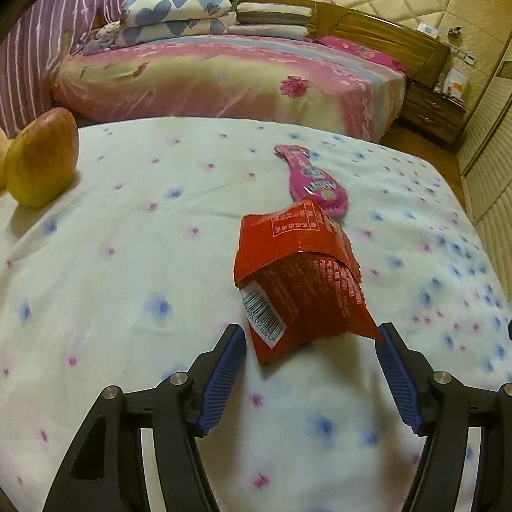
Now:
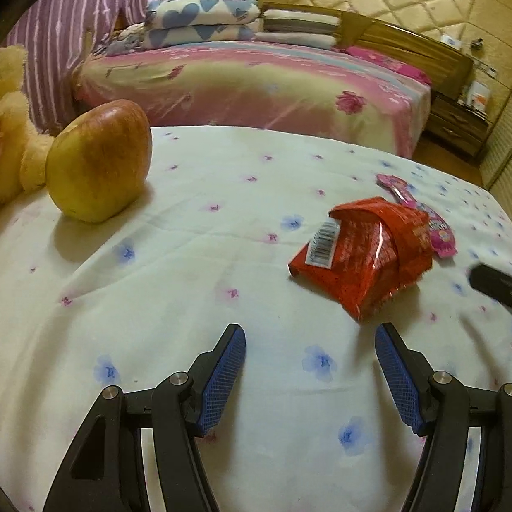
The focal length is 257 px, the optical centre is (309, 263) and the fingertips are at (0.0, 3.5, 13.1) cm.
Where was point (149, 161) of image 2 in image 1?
[77, 155]
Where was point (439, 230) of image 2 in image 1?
[322, 190]
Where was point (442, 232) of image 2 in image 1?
[327, 191]
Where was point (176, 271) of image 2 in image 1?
[80, 237]
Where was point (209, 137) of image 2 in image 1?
[135, 129]
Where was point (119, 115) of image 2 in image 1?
[50, 120]
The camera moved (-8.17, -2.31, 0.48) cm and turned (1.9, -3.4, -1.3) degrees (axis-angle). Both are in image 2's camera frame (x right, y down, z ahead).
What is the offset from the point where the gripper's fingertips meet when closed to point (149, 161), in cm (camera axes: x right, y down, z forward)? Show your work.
Match in image 1: (77, 155)
Lens distortion: too large to triangulate
Estimated depth ≈ 15.5 cm
Right of the camera ≈ -12.1 cm
Down from the camera ≈ -7.7 cm
Offset = (right, down, depth) - fingertips = (-12.1, -7.7, 15.5) - (0.0, 3.5, 13.1) = (-12.1, -11.2, 2.4) cm
If I closed now, would that point be between the fingertips? no
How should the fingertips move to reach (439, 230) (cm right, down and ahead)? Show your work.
Match in image 1: (322, 190)
Lens distortion: too large to triangulate
Estimated depth ≈ 18.9 cm
Right of the camera ≈ 10.6 cm
Down from the camera ≈ -2.7 cm
Offset = (right, down, depth) - fingertips = (10.6, -2.7, 18.9) - (0.0, 3.5, 13.1) = (10.6, -6.2, 5.8) cm
If I closed now, would that point be between the fingertips? no
